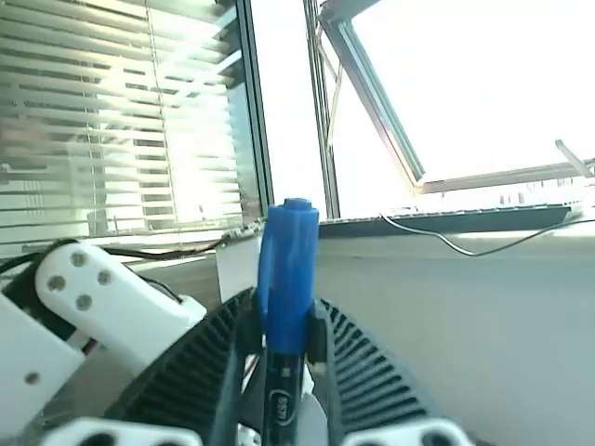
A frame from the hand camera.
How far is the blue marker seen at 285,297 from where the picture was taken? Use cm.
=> ~11.1 centimeters
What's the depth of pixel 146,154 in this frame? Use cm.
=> ~75.9 centimeters
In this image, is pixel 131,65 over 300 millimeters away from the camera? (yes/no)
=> yes
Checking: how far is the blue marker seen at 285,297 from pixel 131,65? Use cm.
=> ~78.6 centimeters
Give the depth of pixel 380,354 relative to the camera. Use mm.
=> ~97 millimeters
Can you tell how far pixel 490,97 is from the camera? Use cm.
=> ~80.6 centimeters
